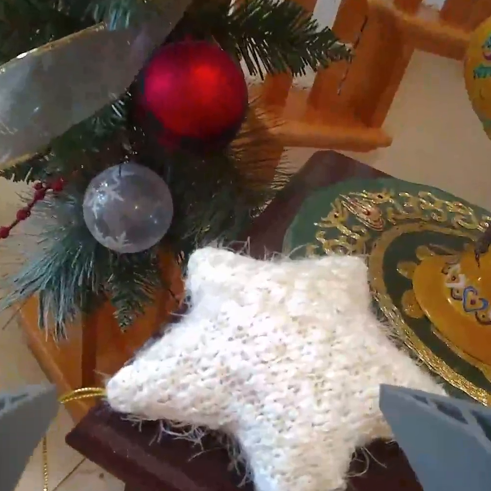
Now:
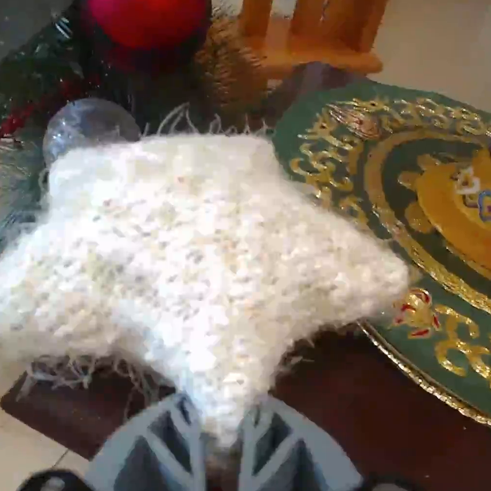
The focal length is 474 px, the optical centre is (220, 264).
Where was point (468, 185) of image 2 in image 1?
[455, 280]
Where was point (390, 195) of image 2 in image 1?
[389, 283]
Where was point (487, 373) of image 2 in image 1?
hidden
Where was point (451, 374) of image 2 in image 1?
hidden
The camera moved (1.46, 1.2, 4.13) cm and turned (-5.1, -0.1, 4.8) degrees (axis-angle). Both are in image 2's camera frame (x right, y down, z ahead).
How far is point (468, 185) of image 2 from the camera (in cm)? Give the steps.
In image 1: (455, 280)
Lens distortion: too large to triangulate
Estimated depth ~ 21.5 cm
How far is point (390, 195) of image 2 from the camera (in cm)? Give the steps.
In image 1: (389, 283)
Lens distortion: small
With the camera's turn undone = (389, 283) rotated by (5.1, 0.1, -4.8) degrees = (389, 227)
Shift in y = 227 - 195 = 32 px
Pixels from centre = 227 - 264 = -37 px
Depth = (focal length * move down - pixels from centre * move ahead) / shift = (474 * 1.2 - (-37) * 4.13) / 32 = (568.8 - (-152.81)) / 32 = 721.61 / 32 = 22.6 cm
